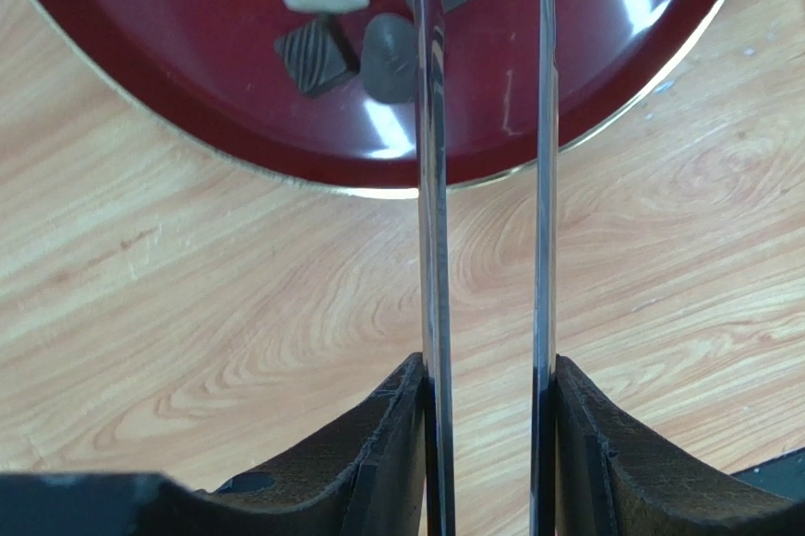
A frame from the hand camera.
What width must the gripper clear to close on the chocolate near (x=314, y=50)?
27 mm
How far is the red plate near (x=174, y=17) from where the picture was taken?
248 mm
